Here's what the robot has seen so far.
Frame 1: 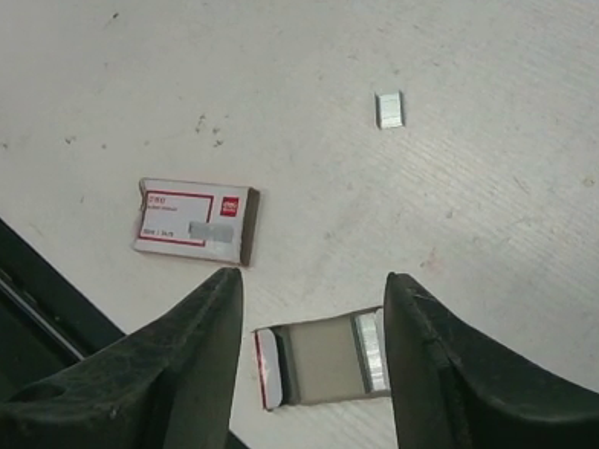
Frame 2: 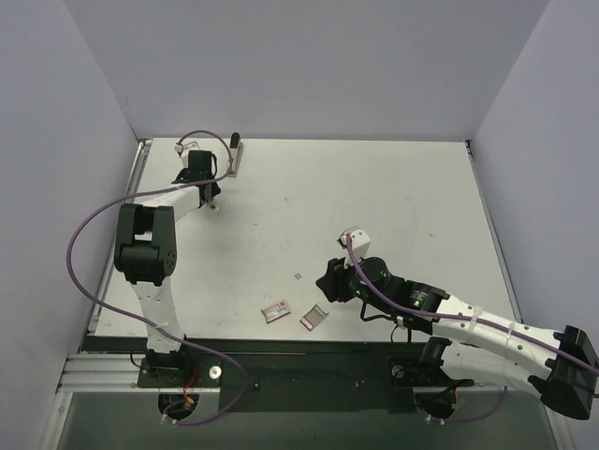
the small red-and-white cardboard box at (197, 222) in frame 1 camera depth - 31 cm.
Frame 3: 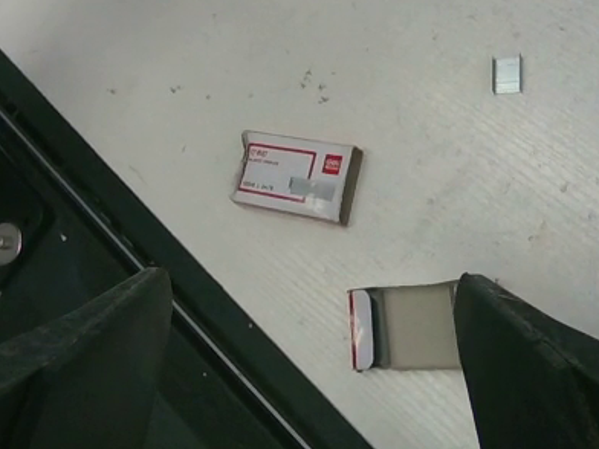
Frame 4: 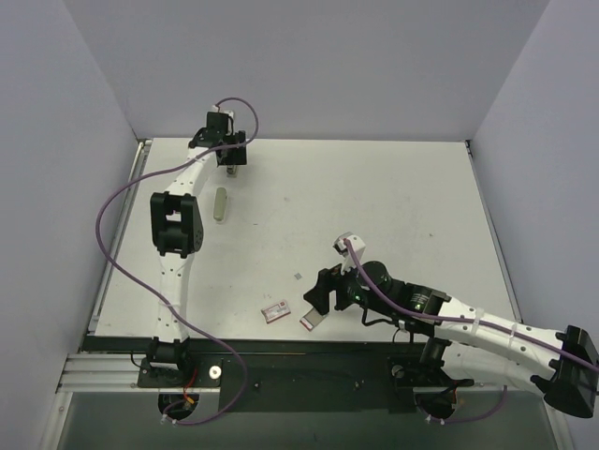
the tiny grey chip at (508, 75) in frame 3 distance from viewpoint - 28 cm.
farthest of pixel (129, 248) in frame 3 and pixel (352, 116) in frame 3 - Pixel (129, 248) in frame 3.
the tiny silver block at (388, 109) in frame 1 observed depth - 30 cm.
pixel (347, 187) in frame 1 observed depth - 30 cm.
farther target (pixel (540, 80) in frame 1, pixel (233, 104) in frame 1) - Pixel (233, 104) in frame 1.
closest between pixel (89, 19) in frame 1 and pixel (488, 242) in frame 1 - Pixel (488, 242) in frame 1.
